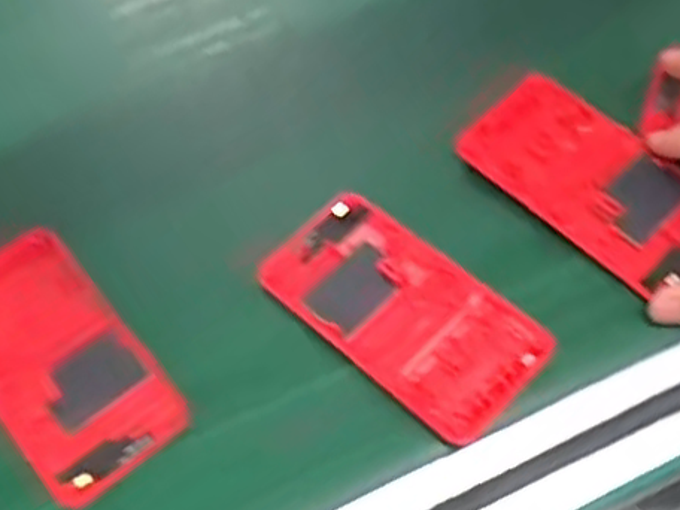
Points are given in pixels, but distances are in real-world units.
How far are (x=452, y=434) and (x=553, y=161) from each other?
142 millimetres

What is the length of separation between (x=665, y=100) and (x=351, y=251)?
0.170 metres

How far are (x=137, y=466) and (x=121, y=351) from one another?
4.9cm

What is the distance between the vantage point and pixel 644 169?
0.417m

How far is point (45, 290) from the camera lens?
0.416 m

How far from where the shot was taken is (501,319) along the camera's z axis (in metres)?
0.384

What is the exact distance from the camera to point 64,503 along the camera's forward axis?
367 mm

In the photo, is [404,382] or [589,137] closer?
[404,382]

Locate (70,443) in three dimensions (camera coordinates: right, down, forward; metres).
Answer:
(-0.109, 0.076, 0.379)

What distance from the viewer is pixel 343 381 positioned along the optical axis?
1.273 ft

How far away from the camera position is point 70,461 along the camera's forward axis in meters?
0.375

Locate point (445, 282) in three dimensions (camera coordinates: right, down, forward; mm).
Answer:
(45, 12, 395)

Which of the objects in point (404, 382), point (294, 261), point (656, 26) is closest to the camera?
point (404, 382)

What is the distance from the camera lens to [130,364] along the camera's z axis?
39.2cm

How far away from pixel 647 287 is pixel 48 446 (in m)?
0.256

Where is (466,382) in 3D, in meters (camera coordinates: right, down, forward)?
(0.051, 0.051, 0.373)

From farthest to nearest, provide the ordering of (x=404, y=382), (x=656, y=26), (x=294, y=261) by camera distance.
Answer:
1. (x=656, y=26)
2. (x=294, y=261)
3. (x=404, y=382)

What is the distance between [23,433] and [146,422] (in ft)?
0.165

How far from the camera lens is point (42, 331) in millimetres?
406

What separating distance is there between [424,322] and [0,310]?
18.4 cm

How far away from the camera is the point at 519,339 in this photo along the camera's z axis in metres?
0.378

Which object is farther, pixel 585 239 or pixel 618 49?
pixel 618 49

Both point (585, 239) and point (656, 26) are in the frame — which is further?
point (656, 26)
